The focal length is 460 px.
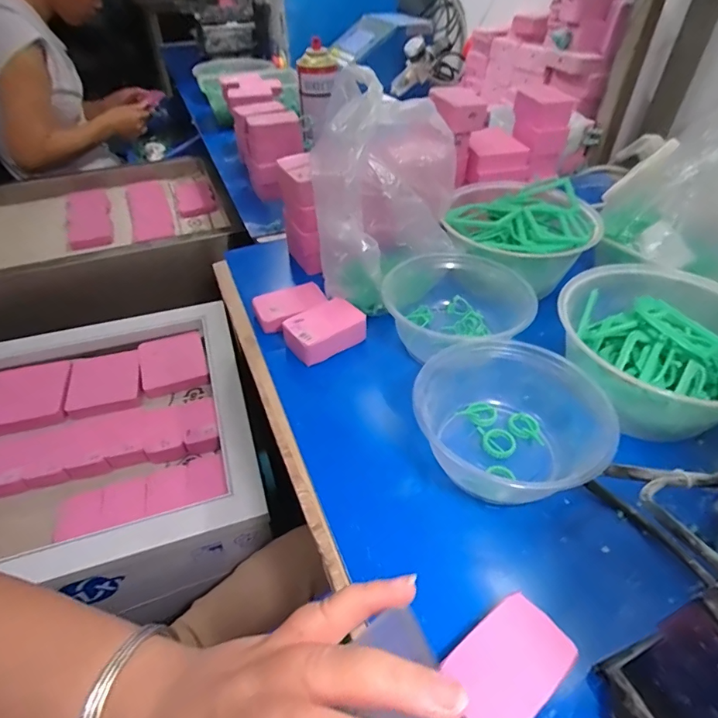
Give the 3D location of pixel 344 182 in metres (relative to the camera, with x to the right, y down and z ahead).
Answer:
(-0.012, -0.144, 0.376)

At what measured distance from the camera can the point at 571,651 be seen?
0.823 feet

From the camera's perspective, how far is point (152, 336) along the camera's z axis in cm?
72.2

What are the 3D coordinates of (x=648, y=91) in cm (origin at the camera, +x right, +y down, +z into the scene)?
(44.7, -41.2, 71.1)

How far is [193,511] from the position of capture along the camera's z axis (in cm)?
49.6

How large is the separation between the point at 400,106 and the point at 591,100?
1.707 feet

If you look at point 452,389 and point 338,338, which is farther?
point 338,338

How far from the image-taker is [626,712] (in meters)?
0.234

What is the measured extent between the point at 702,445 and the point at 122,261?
2.653ft

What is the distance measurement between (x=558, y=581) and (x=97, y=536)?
1.431 ft

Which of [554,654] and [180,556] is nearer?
[554,654]

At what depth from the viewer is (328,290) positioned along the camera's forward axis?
1.507ft

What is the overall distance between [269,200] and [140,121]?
0.699 m

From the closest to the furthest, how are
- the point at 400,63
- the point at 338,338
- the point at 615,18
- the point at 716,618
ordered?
the point at 716,618 < the point at 338,338 < the point at 615,18 < the point at 400,63

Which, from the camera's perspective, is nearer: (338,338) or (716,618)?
(716,618)

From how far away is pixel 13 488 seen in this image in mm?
542

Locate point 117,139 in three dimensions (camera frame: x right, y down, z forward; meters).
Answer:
(-0.590, -0.537, 1.125)

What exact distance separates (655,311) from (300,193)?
348 millimetres

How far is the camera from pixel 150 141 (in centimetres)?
120.6

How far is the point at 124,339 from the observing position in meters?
0.707

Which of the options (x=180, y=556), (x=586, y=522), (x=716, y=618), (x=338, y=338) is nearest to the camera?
(x=716, y=618)

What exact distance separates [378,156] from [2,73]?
0.867 m

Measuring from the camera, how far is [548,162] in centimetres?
59.4
